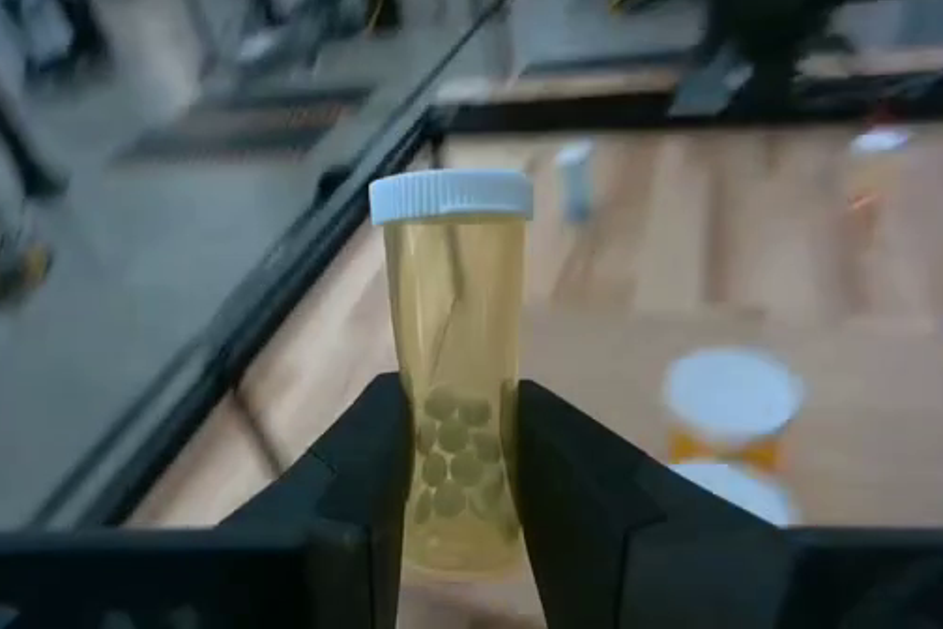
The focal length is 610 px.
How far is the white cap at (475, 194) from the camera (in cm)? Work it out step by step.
Real span ~ 2.5 cm
Opposite edges: (371, 198), (532, 192)
Span in the image = sqrt((532 - 371)**2 + (198 - 192)**2) = 161 px
Depth = focal length * real span / span in the image = 610 * 2.5 / 161 = 9.5 cm
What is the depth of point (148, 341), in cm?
204.9
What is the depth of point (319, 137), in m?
3.013
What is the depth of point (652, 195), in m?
0.542
